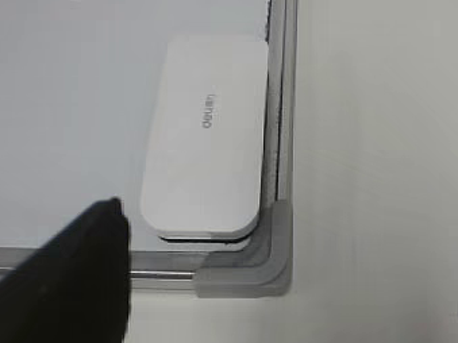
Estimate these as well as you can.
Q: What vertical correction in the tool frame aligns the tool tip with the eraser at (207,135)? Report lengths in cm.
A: down by 8.9
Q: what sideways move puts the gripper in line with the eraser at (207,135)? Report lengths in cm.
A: left by 4.2
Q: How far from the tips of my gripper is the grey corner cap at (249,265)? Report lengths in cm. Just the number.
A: 21.7
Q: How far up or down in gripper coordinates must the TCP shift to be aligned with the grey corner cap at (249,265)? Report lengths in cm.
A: down by 13.6
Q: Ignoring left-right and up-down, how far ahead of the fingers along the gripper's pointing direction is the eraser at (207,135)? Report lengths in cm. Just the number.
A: 21.7
